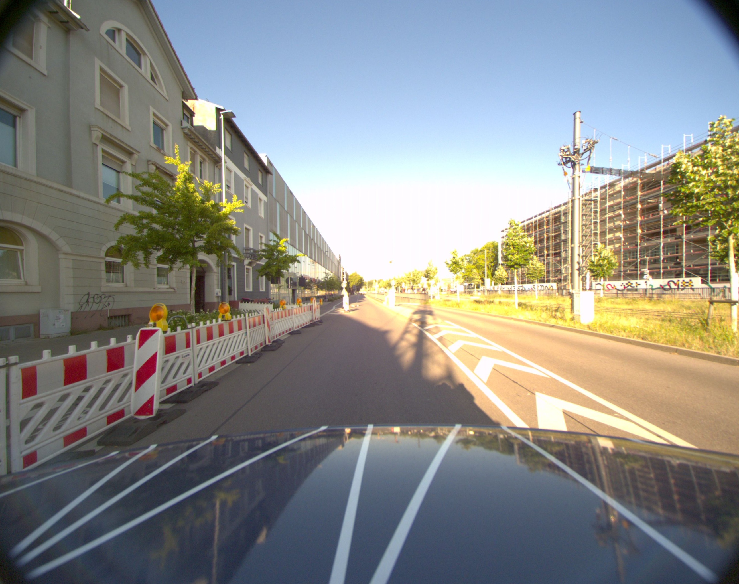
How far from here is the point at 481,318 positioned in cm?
1502

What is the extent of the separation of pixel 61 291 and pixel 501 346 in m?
14.7

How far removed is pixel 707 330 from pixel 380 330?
1004 centimetres

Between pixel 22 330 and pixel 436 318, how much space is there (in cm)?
1641

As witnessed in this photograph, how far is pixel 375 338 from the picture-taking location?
31.1 ft

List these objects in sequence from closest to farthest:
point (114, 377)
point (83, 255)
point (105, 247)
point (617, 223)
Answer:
point (114, 377), point (83, 255), point (105, 247), point (617, 223)

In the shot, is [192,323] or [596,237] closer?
[192,323]

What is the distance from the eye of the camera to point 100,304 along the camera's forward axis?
1029cm

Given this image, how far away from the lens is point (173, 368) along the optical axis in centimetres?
380

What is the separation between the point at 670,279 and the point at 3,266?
59.3 metres

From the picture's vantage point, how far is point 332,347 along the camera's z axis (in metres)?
8.01

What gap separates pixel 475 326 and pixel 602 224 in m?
56.4

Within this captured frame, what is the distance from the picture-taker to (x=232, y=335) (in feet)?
18.4

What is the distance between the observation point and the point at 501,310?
1768 cm

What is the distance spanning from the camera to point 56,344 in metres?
8.24

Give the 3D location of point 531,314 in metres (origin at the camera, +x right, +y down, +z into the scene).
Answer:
(9.01, 1.07, 14.61)

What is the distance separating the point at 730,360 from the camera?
16.4 feet

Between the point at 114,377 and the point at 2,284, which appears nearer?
the point at 114,377

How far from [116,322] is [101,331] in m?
0.87

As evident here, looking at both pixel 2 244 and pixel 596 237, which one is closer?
pixel 2 244

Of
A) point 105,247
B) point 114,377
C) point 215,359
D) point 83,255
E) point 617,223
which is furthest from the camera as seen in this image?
point 617,223

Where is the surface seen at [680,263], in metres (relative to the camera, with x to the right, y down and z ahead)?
(44.35, -4.56, 37.13)

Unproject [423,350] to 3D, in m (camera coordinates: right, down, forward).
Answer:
(1.48, 1.56, 7.31)
